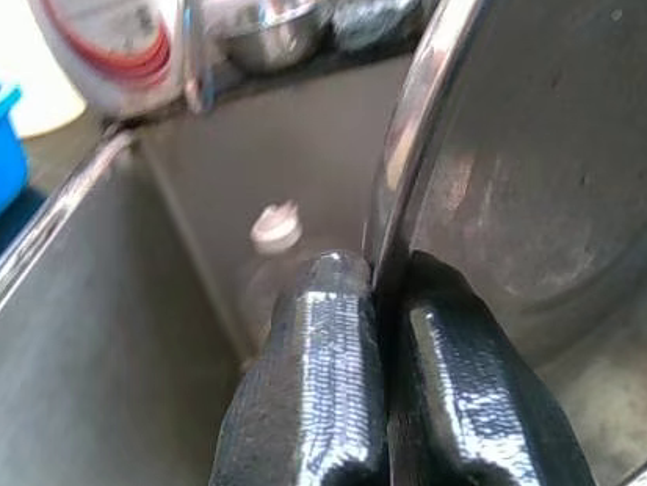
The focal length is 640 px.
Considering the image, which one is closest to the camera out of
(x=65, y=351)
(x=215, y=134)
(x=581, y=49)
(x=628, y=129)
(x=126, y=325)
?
(x=581, y=49)

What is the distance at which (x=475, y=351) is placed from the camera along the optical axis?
69 mm

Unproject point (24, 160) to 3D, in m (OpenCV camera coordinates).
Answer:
(-0.166, -0.046, 0.350)

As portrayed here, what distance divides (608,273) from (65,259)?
0.256 m

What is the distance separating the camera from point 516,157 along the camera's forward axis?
0.130 meters

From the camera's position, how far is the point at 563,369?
0.166 metres

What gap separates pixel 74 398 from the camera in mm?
299

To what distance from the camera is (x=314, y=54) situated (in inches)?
15.90

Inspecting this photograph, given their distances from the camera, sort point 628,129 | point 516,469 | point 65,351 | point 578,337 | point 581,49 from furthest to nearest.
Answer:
point 65,351 → point 578,337 → point 628,129 → point 581,49 → point 516,469

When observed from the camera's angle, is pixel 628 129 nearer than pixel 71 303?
Yes

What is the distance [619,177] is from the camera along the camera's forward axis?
0.501ft

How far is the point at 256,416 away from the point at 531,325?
0.111 meters

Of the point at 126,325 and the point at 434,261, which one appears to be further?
the point at 126,325

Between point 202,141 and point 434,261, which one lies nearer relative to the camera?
point 434,261

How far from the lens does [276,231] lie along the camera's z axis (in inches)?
15.16

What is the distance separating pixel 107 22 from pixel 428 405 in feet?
1.269

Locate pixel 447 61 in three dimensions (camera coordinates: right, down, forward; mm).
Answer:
(13, -19, 67)

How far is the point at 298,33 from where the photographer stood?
39.2cm

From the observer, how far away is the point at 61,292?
1.015 ft

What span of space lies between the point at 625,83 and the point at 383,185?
0.088 metres

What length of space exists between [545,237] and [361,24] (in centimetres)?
28.1

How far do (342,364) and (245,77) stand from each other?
37.1 cm

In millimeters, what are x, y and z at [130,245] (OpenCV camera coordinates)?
(-117, 1, 384)
